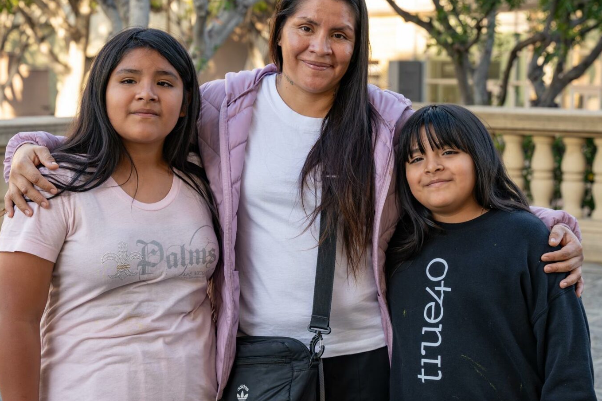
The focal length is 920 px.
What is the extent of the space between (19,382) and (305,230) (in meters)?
0.83

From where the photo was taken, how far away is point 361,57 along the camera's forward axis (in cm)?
260

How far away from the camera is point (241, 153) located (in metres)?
2.56

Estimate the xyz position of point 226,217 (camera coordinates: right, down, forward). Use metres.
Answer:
(-0.20, 0.05, 2.48)

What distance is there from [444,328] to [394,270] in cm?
23

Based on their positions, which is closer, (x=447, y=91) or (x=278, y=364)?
(x=278, y=364)

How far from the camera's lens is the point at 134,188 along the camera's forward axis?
2339mm

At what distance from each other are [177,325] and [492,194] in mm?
896

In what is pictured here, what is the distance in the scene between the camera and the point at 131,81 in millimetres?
2342

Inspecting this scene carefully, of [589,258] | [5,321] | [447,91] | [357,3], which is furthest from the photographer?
[447,91]

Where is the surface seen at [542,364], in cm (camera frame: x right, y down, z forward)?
(62, 42, 235)

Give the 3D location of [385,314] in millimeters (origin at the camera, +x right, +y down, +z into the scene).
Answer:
(235, 320, 2576)

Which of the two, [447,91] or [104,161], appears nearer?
[104,161]

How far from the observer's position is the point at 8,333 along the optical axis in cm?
218

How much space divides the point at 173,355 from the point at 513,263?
895 mm

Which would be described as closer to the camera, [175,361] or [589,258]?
[175,361]

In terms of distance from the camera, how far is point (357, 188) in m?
2.51

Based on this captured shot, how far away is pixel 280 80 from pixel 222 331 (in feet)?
2.47

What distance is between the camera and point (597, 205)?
810cm

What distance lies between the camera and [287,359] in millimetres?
2416

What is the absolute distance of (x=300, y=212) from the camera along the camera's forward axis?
2.53 m

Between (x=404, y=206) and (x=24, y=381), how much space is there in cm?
110

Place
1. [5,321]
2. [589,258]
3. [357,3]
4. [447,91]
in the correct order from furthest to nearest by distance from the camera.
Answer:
[447,91], [589,258], [357,3], [5,321]
